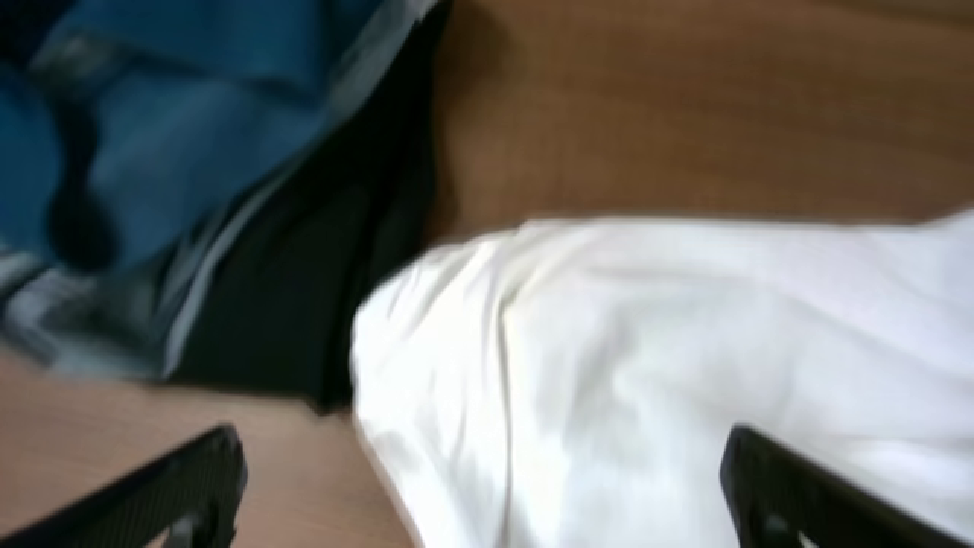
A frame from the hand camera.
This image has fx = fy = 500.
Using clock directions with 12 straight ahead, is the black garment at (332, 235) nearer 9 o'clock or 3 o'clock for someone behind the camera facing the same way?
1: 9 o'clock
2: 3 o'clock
1: 9 o'clock

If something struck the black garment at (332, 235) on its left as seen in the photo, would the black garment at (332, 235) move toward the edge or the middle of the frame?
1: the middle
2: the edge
1: the middle

